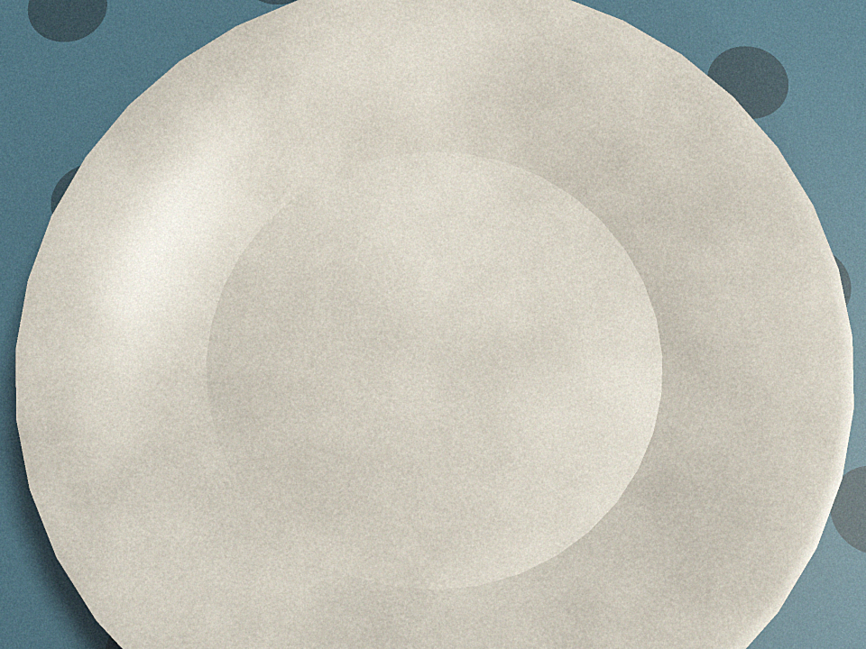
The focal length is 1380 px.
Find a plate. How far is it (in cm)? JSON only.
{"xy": [434, 343], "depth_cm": 31.3}
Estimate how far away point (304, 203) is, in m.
0.32
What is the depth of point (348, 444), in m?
0.31
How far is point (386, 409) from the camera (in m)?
0.31
